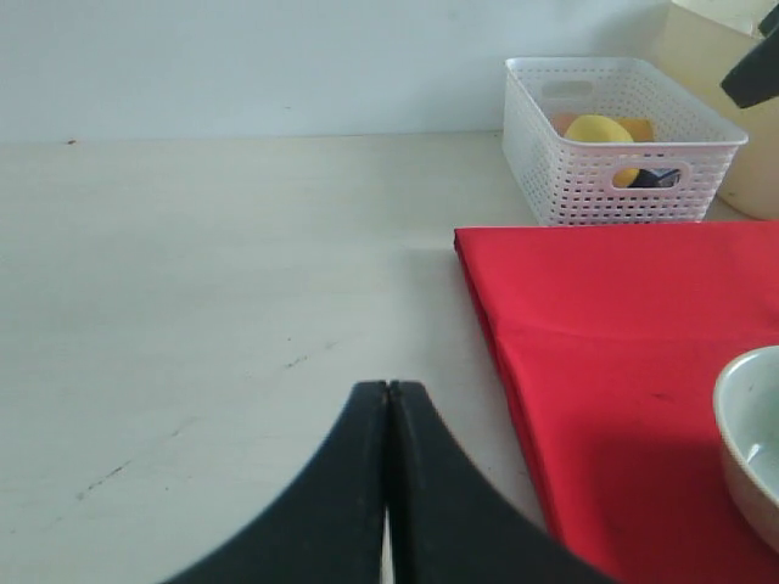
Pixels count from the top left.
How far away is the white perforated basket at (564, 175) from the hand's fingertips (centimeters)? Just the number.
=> 38.5
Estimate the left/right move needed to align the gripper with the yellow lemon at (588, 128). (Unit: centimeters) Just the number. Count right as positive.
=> 16.4
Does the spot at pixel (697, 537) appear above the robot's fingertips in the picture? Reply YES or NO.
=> NO
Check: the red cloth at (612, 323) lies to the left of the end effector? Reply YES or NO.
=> NO
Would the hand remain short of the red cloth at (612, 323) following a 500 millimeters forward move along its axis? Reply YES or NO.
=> NO
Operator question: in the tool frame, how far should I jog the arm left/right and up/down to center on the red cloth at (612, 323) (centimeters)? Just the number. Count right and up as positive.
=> 14.6, -10.2
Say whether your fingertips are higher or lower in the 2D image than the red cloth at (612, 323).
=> lower
